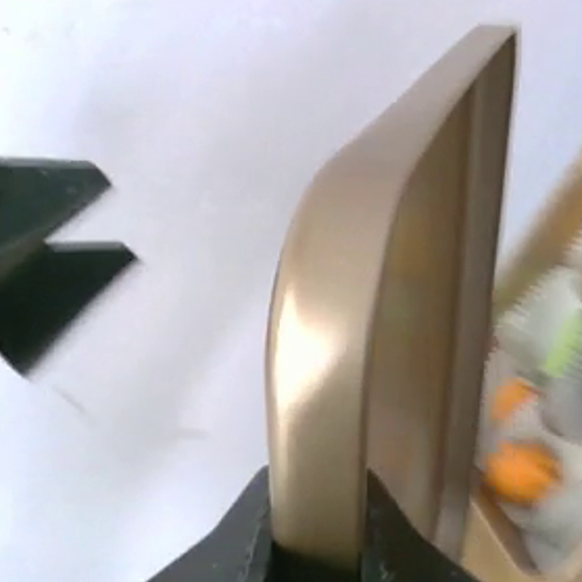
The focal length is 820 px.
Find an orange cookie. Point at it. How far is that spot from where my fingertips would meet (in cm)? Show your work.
Where the fingertips would meet: pixel (315, 498), depth ≈ 14.9 cm
Orange cookie: pixel (524, 474), depth ≈ 49.3 cm
Ahead = object depth - fingertip depth = 49.3 - 14.9 = 34.4 cm
Right of the fingertips ≈ 12.3 cm
Down from the fingertips ≈ 2.5 cm
Straight-line distance = √(ahead² + right² + down²) = √(34.4² + 12.3² + 2.5²) = 36.6 cm
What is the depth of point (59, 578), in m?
0.714
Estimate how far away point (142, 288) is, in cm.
60.5
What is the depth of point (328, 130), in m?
0.578
